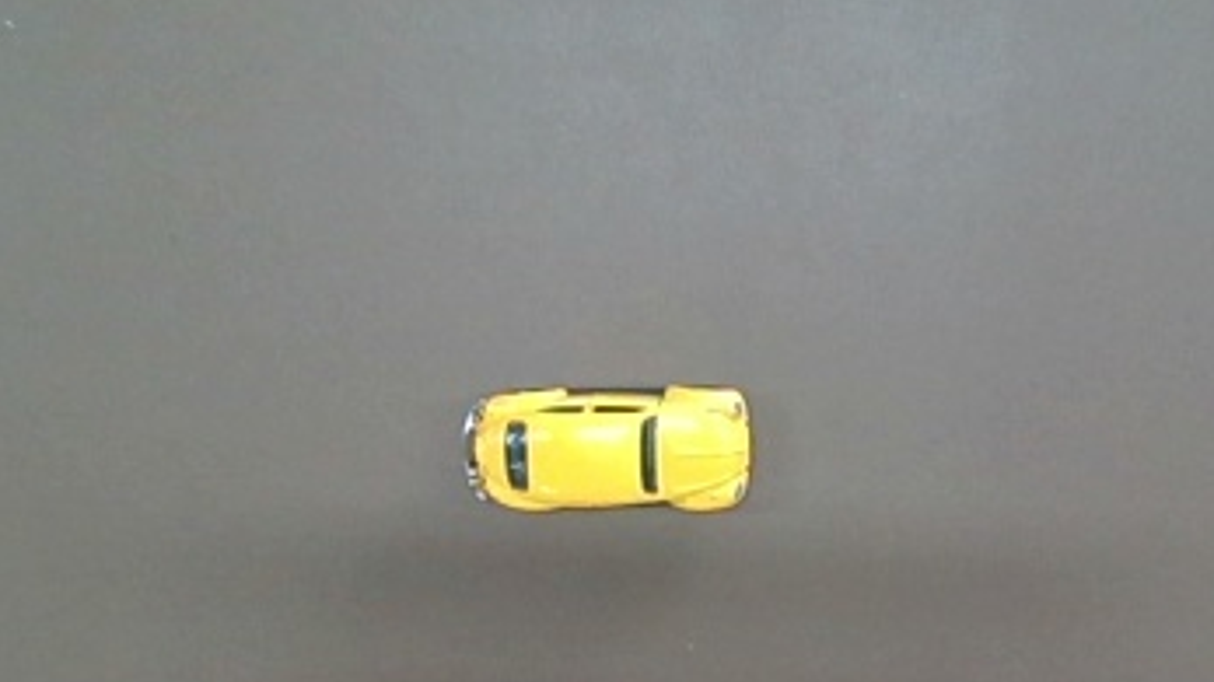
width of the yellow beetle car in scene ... 4cm.
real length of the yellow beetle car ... 11cm.
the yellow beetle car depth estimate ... 51cm.
